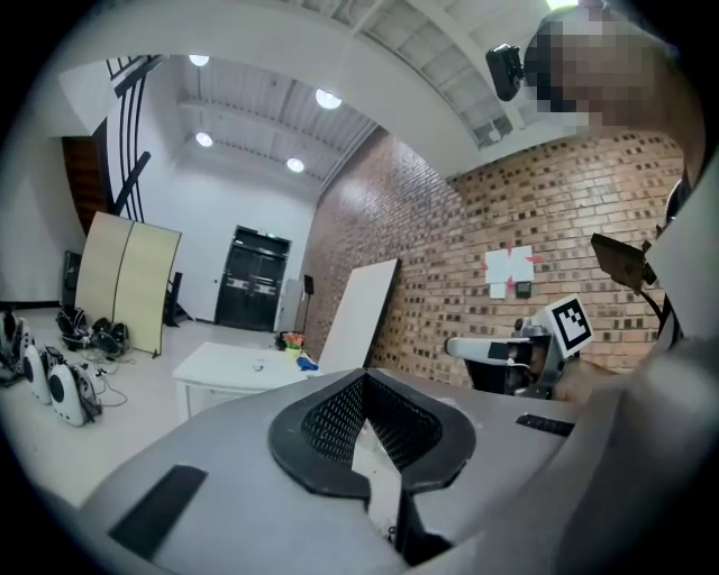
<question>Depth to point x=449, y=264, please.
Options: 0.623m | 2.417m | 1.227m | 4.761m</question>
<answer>1.227m</answer>
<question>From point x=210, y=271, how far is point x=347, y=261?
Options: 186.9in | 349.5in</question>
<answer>186.9in</answer>
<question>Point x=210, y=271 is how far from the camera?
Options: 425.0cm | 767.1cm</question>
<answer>425.0cm</answer>
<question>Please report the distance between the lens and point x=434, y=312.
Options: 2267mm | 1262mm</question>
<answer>1262mm</answer>
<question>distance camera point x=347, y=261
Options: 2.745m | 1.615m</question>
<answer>2.745m</answer>
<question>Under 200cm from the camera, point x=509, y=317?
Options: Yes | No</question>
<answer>Yes</answer>
